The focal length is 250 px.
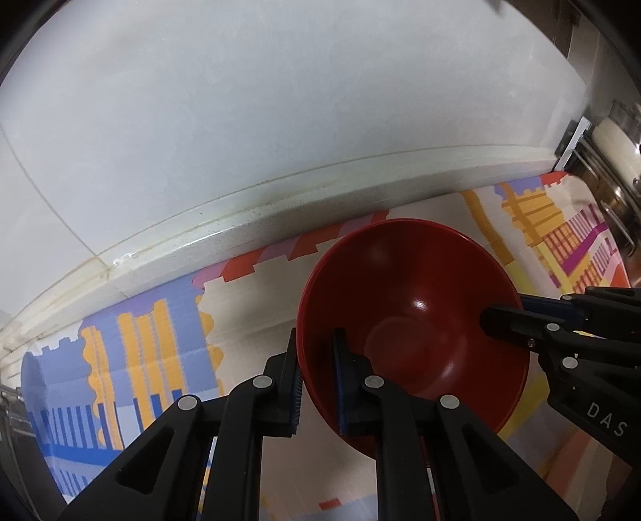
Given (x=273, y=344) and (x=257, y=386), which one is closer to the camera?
(x=257, y=386)

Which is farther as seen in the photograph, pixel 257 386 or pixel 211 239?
pixel 211 239

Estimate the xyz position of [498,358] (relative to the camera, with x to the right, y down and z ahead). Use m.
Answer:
(0.097, 0.046, 0.099)

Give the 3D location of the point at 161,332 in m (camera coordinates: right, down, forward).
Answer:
(-0.126, 0.048, 0.166)

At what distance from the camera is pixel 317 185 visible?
18.4cm

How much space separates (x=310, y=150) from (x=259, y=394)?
0.154 metres

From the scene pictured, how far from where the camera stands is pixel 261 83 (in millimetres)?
106

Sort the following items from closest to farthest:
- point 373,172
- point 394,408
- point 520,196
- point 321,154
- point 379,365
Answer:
point 394,408 → point 379,365 → point 321,154 → point 373,172 → point 520,196

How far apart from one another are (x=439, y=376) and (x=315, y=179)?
164mm

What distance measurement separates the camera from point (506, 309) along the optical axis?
97 millimetres

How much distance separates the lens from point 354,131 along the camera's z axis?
15.7 cm

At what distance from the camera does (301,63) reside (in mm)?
102

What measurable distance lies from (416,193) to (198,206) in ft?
0.629

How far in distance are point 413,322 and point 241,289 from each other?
0.412ft

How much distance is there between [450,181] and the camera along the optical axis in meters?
0.219

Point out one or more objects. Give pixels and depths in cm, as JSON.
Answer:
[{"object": "red bowl", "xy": [413, 321], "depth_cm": 14.8}, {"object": "bright patterned mat", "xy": [132, 361], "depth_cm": 15.4}]

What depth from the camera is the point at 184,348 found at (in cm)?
16.2

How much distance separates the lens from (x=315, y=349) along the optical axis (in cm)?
10.4
